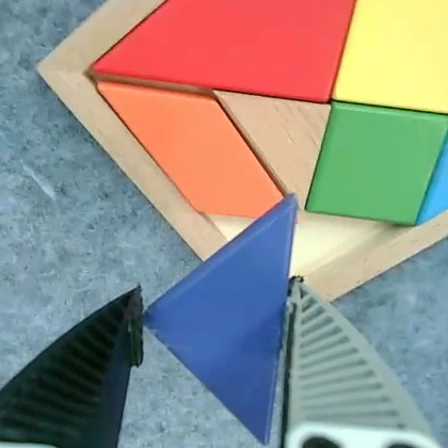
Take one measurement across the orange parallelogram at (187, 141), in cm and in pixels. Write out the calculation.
Actual span ≈ 2.6 cm
Edge pixels: (159, 164), (225, 113)
Span in the image = √((225 − 159)² + (164 − 113)²) = 83 px
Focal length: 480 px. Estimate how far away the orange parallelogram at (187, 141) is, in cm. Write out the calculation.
Depth = focal length × actual span / span in the image = 480 × 2.6 / 83 = 15.0 cm
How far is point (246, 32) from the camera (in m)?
0.132
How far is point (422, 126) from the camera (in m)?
0.141
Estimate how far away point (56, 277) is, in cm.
17.9
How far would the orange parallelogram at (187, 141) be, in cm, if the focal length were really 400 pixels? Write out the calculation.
Depth = focal length × actual span / span in the image = 400 × 2.6 / 83 = 12.5 cm
